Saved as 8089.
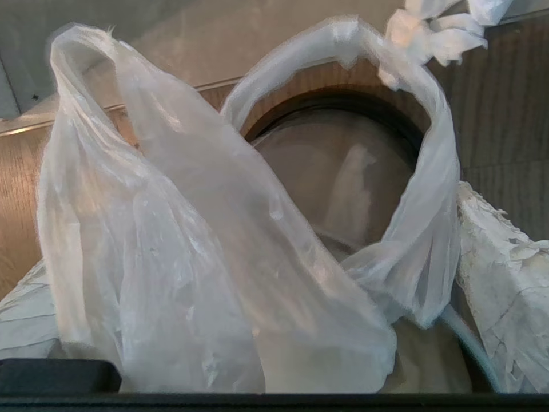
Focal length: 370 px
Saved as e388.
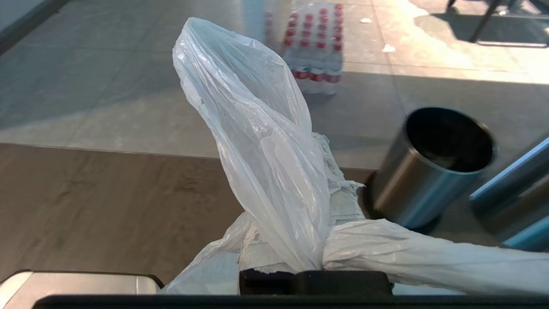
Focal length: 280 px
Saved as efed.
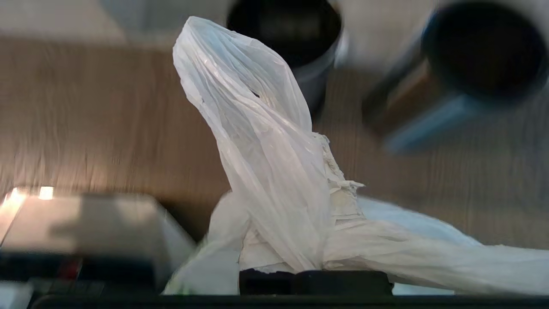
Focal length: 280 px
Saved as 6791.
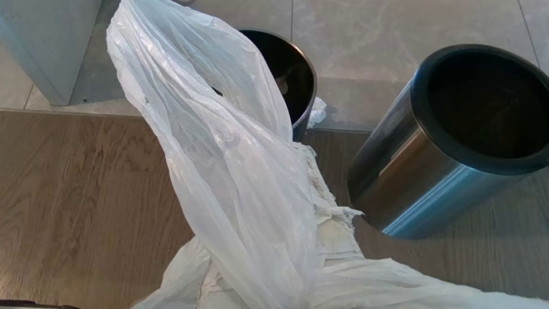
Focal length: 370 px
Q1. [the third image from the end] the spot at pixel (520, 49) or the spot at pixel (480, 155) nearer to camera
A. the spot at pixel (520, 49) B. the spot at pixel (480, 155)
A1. B

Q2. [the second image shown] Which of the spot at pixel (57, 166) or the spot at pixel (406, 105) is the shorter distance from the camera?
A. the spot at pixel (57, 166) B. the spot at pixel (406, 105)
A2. A

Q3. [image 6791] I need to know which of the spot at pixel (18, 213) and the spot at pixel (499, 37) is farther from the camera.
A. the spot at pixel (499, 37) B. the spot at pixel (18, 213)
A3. A

